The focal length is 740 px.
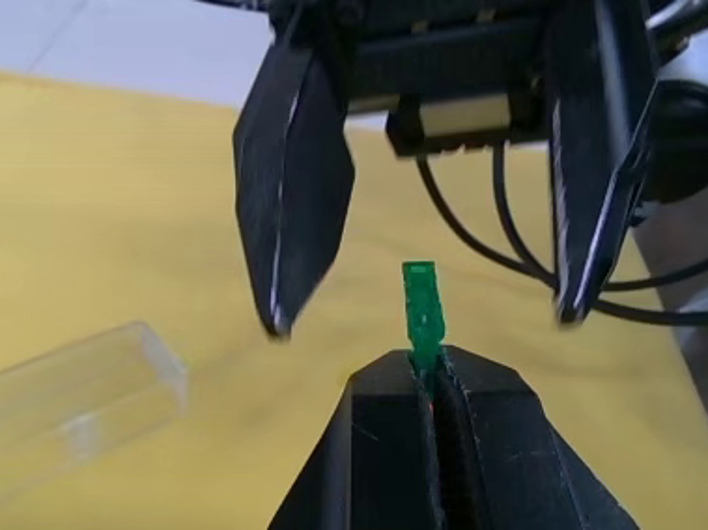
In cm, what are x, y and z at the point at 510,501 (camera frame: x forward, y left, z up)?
(6.4, -1.4, -2.1)

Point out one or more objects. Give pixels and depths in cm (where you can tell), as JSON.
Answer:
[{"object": "green fuse", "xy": [419, 312], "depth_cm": 9.9}, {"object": "clear cover", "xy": [51, 415]}]

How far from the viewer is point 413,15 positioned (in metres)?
0.154

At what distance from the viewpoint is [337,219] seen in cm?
14.4

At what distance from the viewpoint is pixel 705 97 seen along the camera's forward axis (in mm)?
260

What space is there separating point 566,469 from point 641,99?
68 mm

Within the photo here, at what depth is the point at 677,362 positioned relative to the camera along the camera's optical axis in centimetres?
35.9

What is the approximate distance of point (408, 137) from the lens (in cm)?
17.6

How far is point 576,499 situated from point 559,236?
0.055 metres

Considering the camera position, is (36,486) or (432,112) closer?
(432,112)

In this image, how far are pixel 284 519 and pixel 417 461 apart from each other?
0.013 m

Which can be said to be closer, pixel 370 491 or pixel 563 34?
pixel 370 491

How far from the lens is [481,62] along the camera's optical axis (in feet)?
0.514

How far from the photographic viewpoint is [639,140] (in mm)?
111

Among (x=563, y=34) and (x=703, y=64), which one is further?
(x=703, y=64)

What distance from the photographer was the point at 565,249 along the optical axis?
0.359ft

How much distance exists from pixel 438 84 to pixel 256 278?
0.068 meters

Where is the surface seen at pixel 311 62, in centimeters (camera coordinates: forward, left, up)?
(14.6, 0.8, 3.9)
